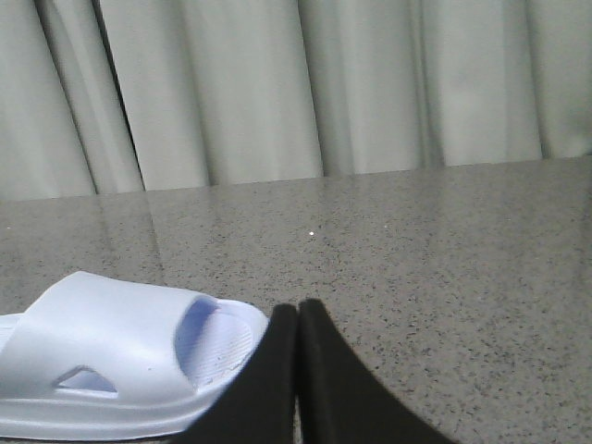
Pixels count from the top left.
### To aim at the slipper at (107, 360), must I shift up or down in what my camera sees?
Down

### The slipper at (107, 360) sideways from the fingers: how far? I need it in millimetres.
Left by 92mm

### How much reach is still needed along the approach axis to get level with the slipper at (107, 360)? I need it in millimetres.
84mm

